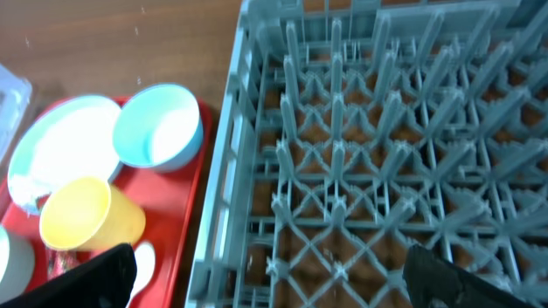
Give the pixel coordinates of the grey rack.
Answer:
(386, 147)

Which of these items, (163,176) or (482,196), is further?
(163,176)

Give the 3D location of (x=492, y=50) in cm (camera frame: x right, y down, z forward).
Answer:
(28.0, -13.3, 36.4)

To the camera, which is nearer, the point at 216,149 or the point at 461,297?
the point at 461,297

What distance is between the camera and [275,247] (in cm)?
29.7

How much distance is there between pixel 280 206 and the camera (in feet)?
0.810

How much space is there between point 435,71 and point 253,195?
0.802 ft

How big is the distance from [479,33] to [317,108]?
19.6 centimetres

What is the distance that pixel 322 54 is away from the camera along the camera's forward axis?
411 mm

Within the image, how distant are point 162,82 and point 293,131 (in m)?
0.253

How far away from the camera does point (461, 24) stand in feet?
1.167

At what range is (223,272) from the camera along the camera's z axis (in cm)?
25.8

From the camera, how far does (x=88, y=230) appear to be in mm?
310

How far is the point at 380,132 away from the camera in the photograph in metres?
0.322

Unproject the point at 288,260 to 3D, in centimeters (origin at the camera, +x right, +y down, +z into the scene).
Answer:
(1.6, 11.3, 30.0)

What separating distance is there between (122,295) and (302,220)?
0.235 metres

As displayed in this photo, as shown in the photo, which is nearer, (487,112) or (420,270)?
(420,270)

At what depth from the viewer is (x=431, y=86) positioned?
12.77 inches
